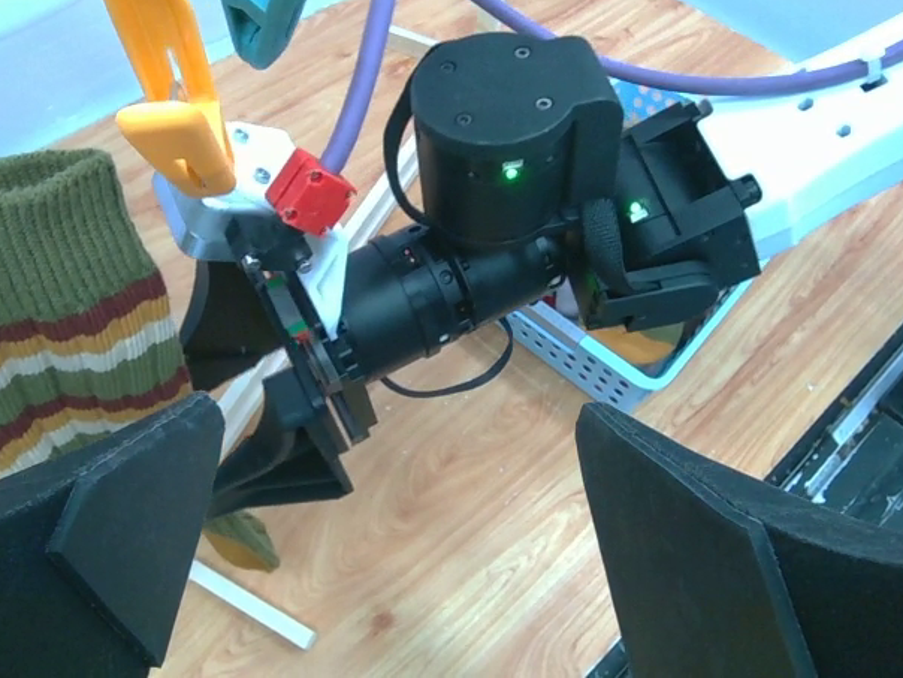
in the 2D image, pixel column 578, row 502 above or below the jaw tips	below
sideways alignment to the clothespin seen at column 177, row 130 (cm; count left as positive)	5.4
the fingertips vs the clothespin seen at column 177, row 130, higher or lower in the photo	lower
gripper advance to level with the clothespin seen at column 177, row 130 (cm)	5.7
